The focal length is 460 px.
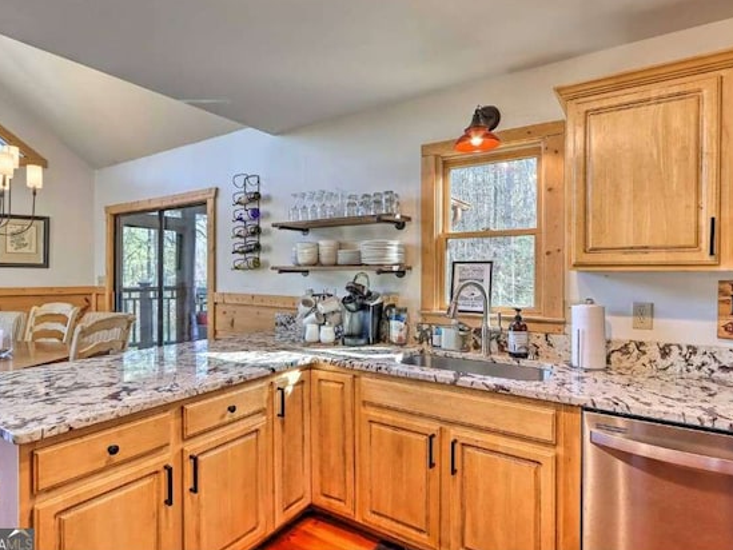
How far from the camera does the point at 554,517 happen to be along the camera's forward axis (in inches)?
65.8

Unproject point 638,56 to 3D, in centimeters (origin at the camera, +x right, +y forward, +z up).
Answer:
(124, 208, 100)

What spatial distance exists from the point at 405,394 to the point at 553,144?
1415 millimetres

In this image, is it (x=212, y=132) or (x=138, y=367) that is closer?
(x=138, y=367)

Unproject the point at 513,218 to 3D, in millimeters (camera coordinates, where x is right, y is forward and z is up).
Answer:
(798, 2492, 308)

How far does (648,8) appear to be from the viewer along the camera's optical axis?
182 cm

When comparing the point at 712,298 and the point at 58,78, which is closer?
the point at 712,298

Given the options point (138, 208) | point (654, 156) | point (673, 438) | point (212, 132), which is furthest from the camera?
point (138, 208)

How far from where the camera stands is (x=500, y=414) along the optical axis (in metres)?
1.79

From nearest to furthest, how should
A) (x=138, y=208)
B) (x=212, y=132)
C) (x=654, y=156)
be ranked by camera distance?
(x=654, y=156)
(x=212, y=132)
(x=138, y=208)

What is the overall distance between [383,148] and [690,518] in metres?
2.31

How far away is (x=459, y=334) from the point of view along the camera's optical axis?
247 centimetres

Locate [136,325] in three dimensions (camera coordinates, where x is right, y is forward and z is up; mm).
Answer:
(-2378, 4863, -519)

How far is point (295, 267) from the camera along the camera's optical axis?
10.3ft

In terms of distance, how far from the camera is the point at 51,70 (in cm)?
393

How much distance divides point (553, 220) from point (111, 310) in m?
4.63

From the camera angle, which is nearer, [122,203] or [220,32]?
[220,32]

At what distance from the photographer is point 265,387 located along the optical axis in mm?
2096

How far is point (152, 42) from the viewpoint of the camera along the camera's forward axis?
208 cm

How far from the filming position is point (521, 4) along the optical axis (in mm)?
1801

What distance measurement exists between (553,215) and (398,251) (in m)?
0.87

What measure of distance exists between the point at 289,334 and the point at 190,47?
5.90ft

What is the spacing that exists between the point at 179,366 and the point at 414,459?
1.12 meters
